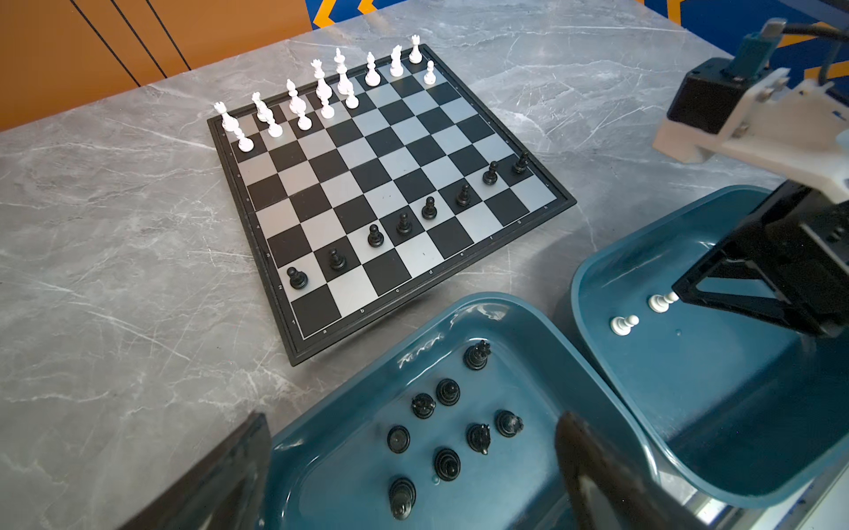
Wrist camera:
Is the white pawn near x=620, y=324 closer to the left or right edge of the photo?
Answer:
right
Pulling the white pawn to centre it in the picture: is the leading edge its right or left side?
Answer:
left
